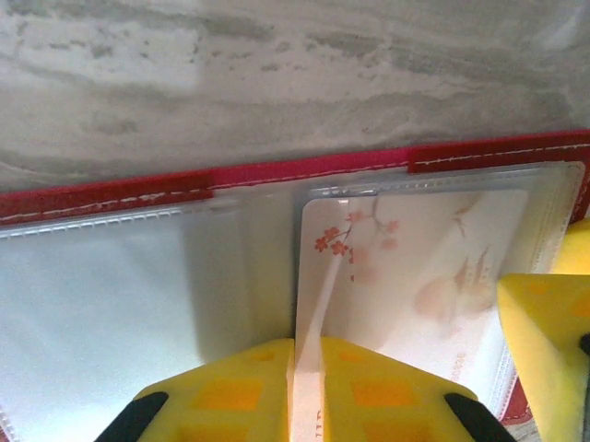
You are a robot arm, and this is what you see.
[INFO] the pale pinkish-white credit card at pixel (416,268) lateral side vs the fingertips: right
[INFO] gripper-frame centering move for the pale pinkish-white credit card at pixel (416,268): 2.7 centimeters right; 2.4 centimeters up
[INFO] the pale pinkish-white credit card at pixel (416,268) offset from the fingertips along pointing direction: 0.6 centimeters
